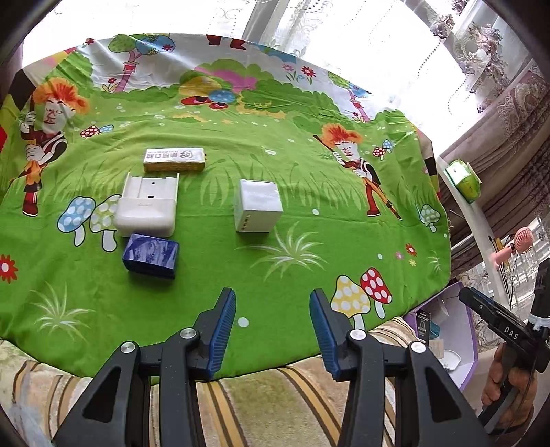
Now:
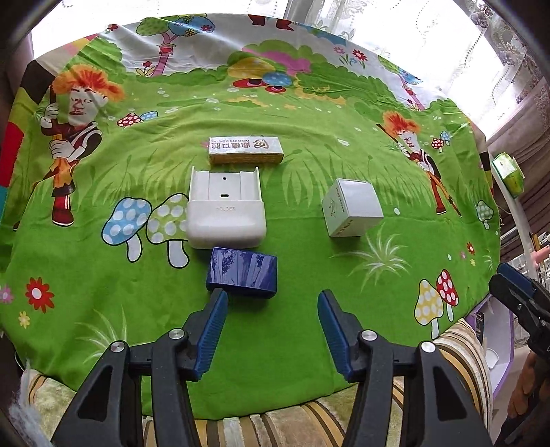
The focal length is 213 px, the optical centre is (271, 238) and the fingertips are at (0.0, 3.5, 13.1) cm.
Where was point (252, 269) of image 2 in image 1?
[157, 252]
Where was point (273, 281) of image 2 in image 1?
[172, 262]
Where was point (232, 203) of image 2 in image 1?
[151, 200]
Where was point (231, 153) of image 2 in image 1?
[161, 162]
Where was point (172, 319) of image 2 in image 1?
[99, 291]
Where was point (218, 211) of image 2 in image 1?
[138, 207]
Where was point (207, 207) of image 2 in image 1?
[131, 203]
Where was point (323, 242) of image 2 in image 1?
[230, 236]
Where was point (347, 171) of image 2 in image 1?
[266, 177]
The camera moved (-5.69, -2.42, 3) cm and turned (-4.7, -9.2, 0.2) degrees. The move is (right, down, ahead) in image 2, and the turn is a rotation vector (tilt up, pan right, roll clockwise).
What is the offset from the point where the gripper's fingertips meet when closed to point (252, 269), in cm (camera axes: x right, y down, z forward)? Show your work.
In image 1: (157, 252)
Lens distortion: too large to triangulate
Depth by eye: about 14.4 cm
Right of the camera = (x - centre x) * depth / focal length = (252 - 271) * 14.4 / 213 = -1.3 cm
Down from the camera = (y - centre y) * depth / focal length = (269 - 238) * 14.4 / 213 = 2.1 cm
From the fingertips = (right, down, depth) - fingertips = (-1.3, 2.1, 14.4) - (0.0, 3.5, 13.1) = (-1.3, -1.4, 1.3) cm
Between the fingers? no
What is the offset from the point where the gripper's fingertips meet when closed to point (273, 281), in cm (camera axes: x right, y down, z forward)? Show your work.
In image 1: (172, 262)
Lens distortion: too large to triangulate
Depth by eye: about 14.3 cm
Right of the camera = (x - centre x) * depth / focal length = (273 - 271) * 14.3 / 213 = 0.1 cm
Down from the camera = (y - centre y) * depth / focal length = (281 - 238) * 14.3 / 213 = 2.9 cm
From the fingertips = (right, down, depth) - fingertips = (0.1, 2.9, 14.3) - (0.0, 3.5, 13.1) = (0.1, -0.6, 1.2) cm
Between the fingers? maybe
